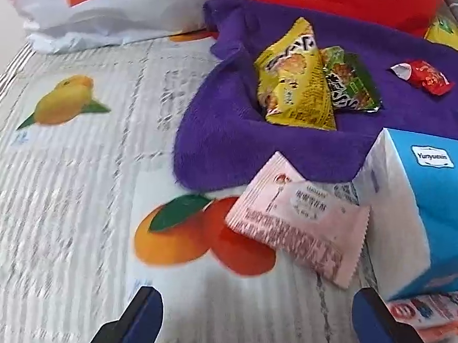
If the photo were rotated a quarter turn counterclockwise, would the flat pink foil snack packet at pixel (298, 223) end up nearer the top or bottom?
top
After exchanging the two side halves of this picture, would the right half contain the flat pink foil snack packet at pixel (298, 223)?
no
